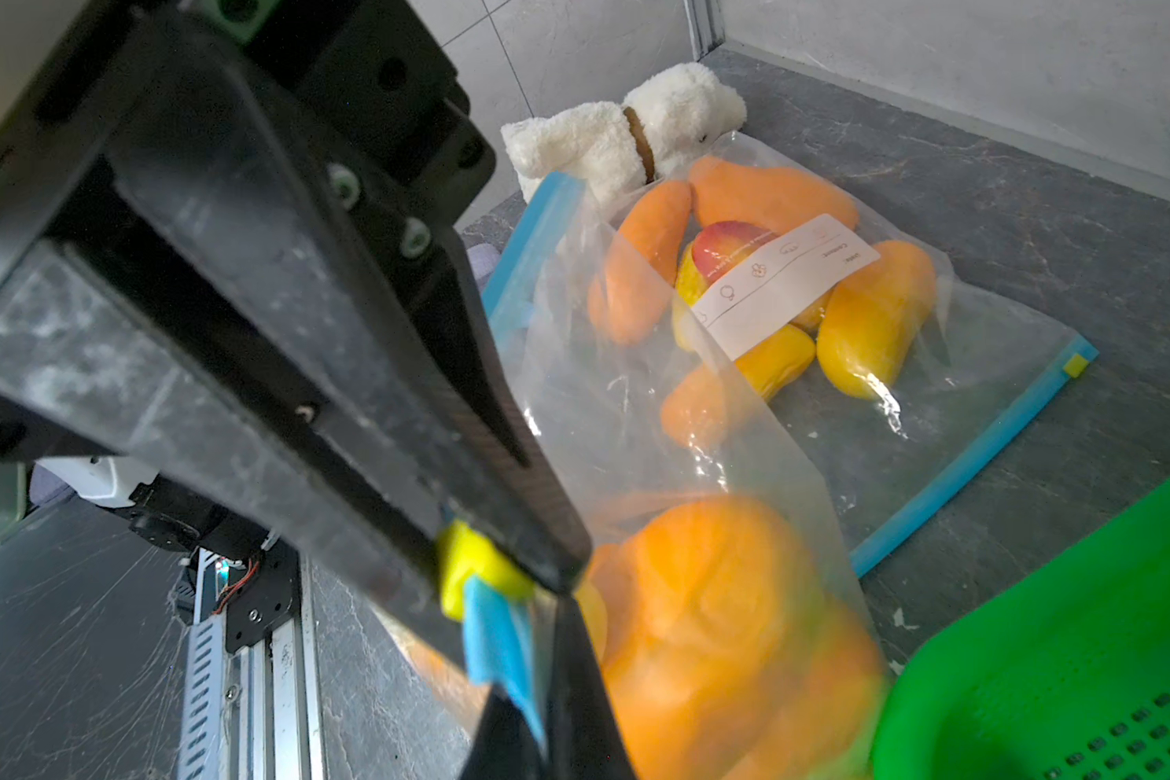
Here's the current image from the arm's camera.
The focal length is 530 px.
[request] What sign is the mango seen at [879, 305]'s horizontal offset from centre if rightward counts as positive, positive or negative?
[reply] positive
[request] The mango would end up on which side, left or right, if the picture were turned through 180°?
[reply] left
